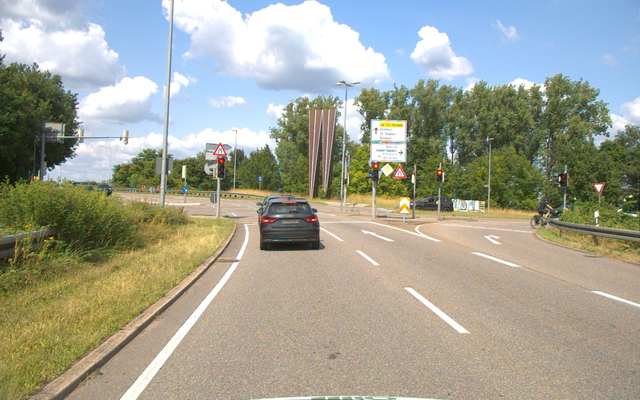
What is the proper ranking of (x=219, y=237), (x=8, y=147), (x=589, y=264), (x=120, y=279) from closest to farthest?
(x=120, y=279), (x=589, y=264), (x=219, y=237), (x=8, y=147)

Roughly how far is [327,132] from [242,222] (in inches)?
1828

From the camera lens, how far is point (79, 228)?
9.91 m

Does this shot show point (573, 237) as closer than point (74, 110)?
Yes

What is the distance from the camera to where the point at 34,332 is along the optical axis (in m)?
5.34

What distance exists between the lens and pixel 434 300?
316 inches

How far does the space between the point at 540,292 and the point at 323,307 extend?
3.85 metres

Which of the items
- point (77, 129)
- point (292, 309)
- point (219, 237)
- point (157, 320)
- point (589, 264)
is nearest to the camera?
point (157, 320)

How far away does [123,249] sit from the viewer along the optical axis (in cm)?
1127

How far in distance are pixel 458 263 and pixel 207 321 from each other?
7.47 m

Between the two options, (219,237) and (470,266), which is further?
(219,237)

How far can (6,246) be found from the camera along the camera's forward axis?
738cm

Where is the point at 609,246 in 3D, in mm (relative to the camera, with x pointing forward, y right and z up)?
(17013, 8975, -1488)

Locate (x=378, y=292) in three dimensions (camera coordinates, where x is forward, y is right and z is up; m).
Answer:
(8.71, 0.87, -1.48)

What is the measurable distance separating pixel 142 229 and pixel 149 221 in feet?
6.22

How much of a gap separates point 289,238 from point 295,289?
6005 mm

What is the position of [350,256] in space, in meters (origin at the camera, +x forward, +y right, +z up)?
(13.77, 0.64, -1.45)

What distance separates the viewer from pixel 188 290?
8589 mm

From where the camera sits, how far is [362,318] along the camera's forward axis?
22.2 ft

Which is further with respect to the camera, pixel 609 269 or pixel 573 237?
pixel 573 237

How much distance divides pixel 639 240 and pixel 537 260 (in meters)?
3.80

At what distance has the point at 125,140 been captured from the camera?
47096 mm

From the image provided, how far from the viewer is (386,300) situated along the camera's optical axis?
26.1 feet
